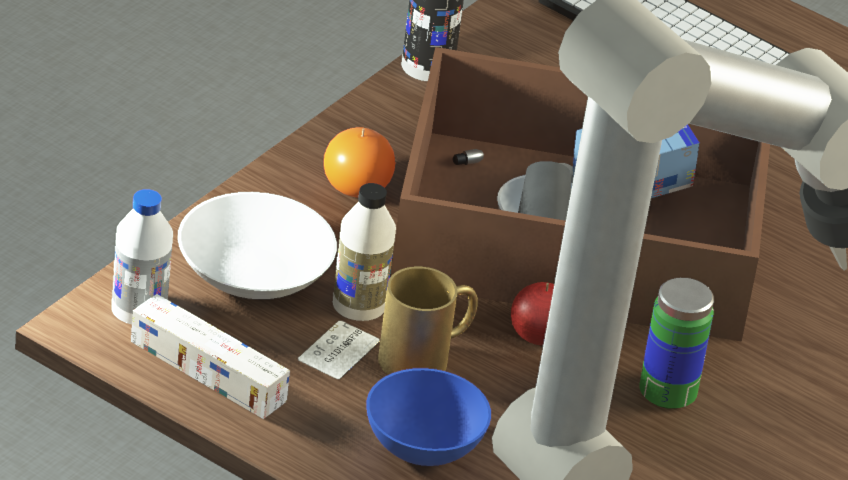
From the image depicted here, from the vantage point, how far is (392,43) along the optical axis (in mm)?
5773

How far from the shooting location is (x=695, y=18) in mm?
4580

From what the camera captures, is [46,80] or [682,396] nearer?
[682,396]

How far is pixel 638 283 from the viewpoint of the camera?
4081mm

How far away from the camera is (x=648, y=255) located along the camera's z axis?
4.06m

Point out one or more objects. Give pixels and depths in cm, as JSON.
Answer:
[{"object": "card", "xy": [338, 349], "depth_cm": 402.4}, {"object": "bowl", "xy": [427, 415], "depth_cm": 394.1}]

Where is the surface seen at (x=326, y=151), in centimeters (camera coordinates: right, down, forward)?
(-11.2, -10.2, 422.7)

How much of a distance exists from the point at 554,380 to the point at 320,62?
7.132 feet

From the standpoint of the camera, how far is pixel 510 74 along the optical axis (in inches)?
168.85

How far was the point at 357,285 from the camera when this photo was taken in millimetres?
4039

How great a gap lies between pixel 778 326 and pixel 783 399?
0.418ft

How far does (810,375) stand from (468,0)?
75.75 inches

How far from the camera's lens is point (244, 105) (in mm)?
5601

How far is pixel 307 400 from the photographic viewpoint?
3953mm

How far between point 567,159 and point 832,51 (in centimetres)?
44.1

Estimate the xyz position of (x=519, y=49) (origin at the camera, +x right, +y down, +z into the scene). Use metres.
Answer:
(0.117, -0.234, 4.516)

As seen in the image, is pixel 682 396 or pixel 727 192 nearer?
pixel 682 396

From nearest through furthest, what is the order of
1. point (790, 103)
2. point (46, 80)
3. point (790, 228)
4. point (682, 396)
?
1. point (790, 103)
2. point (682, 396)
3. point (790, 228)
4. point (46, 80)
